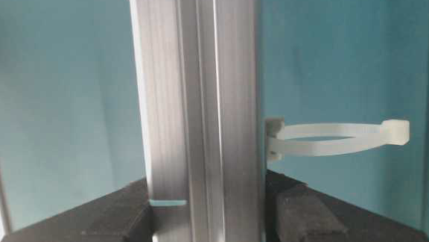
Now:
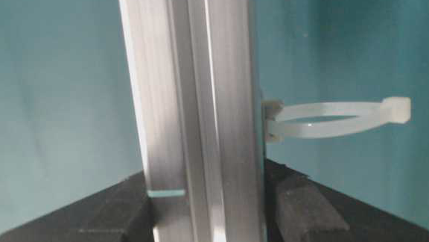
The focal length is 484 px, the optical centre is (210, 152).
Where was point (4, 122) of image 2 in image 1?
[93, 150]
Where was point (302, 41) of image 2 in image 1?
[307, 99]
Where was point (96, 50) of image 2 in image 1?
hidden
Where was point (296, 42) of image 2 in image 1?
[303, 100]
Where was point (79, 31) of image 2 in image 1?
hidden
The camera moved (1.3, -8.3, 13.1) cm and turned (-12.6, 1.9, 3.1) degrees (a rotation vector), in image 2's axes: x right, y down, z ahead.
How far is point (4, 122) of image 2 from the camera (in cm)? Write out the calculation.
In image 1: (93, 150)
Lens distortion: small
Without the rotation = (93, 150) rotated by (12.6, -1.9, -3.1) degrees = (70, 48)
Parallax in y = 48 - 122 = -74 px
Pixels from centre = 48 - 152 = -104 px
Depth = (focal length * move down - pixels from centre * move ahead) / parallax = (484 * (-8.3) - (-104) * 13.1) / (-74) = (-4017.2 - (-1362.4)) / (-74) = -2654.8 / (-74) = 35.9 cm
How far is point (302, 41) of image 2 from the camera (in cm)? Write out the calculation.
In image 1: (307, 99)
Lens distortion: small
Without the rotation = (307, 99) rotated by (12.6, -1.9, -3.1) degrees = (289, -18)
Parallax in y = -18 - 41 = -59 px
Pixels from centre = -18 - 152 = -170 px
Depth = (focal length * move down - pixels from centre * move ahead) / parallax = (484 * (-8.3) - (-170) * 13.1) / (-59) = (-4017.2 - (-2227)) / (-59) = -1790.2 / (-59) = 30.3 cm
